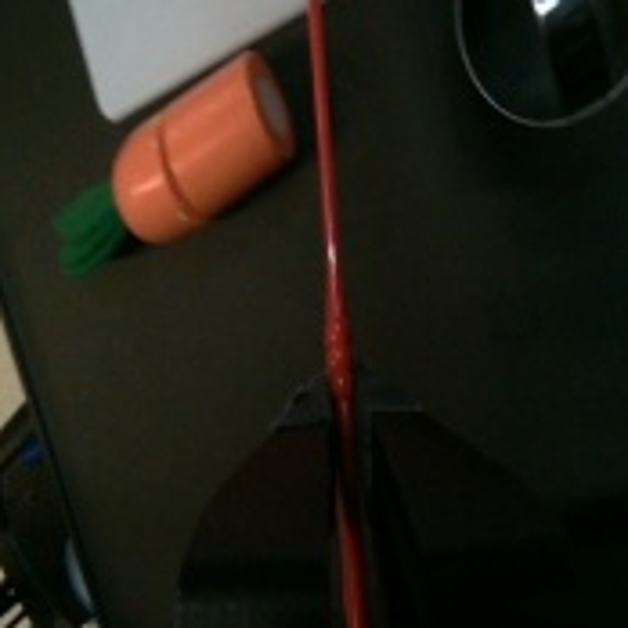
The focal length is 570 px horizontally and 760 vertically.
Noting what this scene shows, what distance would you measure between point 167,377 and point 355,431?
0.178 meters

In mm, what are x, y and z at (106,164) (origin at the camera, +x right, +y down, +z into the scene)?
(-97, -52, 265)

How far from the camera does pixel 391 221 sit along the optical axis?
21.9 cm

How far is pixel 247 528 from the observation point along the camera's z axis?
0.080 m

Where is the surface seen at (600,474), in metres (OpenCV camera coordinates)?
(0.107, 0.045, 0.207)

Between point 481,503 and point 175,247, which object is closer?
point 481,503

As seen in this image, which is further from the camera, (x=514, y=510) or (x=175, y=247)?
(x=175, y=247)

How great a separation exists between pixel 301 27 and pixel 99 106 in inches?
4.08

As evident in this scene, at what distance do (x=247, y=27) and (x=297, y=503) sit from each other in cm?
17.6

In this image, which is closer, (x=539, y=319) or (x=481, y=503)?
(x=481, y=503)

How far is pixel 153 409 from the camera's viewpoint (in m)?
0.286

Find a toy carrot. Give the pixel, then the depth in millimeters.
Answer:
(196, 157), 203 millimeters

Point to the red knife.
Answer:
(337, 326)

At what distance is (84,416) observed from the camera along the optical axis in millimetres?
307

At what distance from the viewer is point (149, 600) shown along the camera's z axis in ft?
1.043

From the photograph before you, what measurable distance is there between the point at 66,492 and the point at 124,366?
0.084m

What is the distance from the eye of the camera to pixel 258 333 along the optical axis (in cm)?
25.2

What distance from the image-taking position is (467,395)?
0.221 meters

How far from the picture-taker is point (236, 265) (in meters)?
0.249
